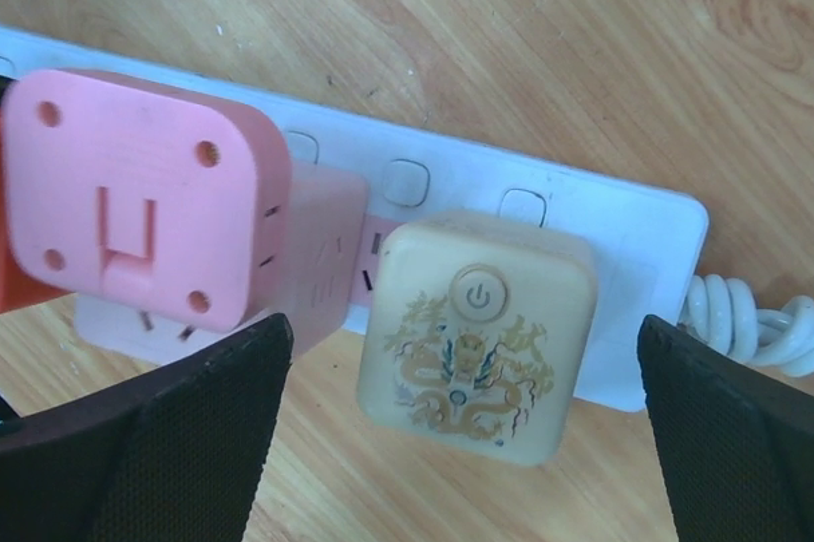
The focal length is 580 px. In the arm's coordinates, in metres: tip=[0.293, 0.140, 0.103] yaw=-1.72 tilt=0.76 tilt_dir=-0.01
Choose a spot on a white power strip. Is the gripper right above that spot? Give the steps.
White power strip: at (434, 173)
Spot straight below the gripper: (463, 326)
Error right in the image: about -0.019 m
Error up in the image: about 0.041 m
Image right, in the arm's axes = (cos(yaw), sin(yaw)) = (cos(-1.72), sin(-1.72)) = (-0.149, -0.989)
Image up, in the arm's axes = (-sin(yaw), cos(yaw)) = (0.989, -0.149)
Move = error right * image right + error up * image up = -0.019 * (-0.149, -0.989) + 0.041 * (0.989, -0.149) = (0.043, 0.013) m
Target = tip + move = (0.293, 0.140) + (0.043, 0.013) = (0.336, 0.153) m
Length of the move = sqrt(0.043^2 + 0.013^2) = 0.045 m
Lined up (within 0.02 m)? 0.045 >= 0.02, so no
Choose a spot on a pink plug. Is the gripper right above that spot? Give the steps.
Pink plug: at (146, 163)
Spot straight below the gripper: (463, 326)
Error right in the image: about -0.068 m
Error up in the image: about 0.041 m
Image right, in the arm's axes = (cos(yaw), sin(yaw)) = (cos(-1.72), sin(-1.72)) = (-0.149, -0.989)
Image up, in the arm's axes = (-sin(yaw), cos(yaw)) = (0.989, -0.149)
Move = error right * image right + error up * image up = -0.068 * (-0.149, -0.989) + 0.041 * (0.989, -0.149) = (0.051, 0.061) m
Target = tip + move = (0.293, 0.140) + (0.051, 0.061) = (0.344, 0.201) m
Length of the move = sqrt(0.051^2 + 0.061^2) = 0.080 m
Lined up (within 0.02 m)? 0.080 >= 0.02, so no
